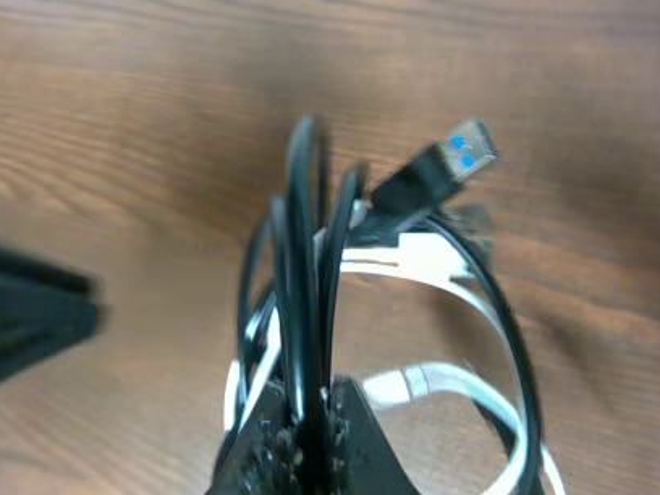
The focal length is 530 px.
Camera distance of the point at 429,350, in cm? A rough figure will do. Format: JSON
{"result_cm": 31}

How far does the point at 549,71 lie from the point of view of this shot, in cm? A rough figure will do. Format: JSON
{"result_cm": 34}

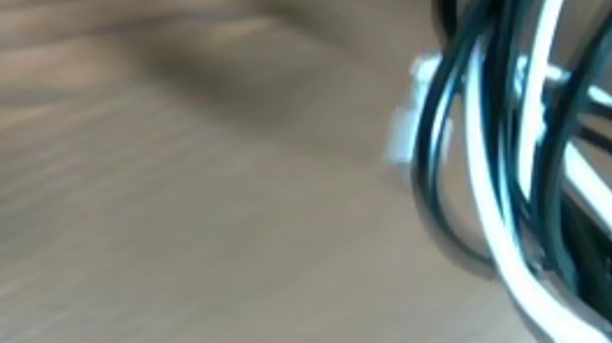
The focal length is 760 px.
Camera distance of the point at 467,325, in cm? A rough figure will do. Format: JSON
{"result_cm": 33}

How far does the point at 179,184 lie from the point of view of this shot, in cm? A rough figure will do. Format: JSON
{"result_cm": 26}

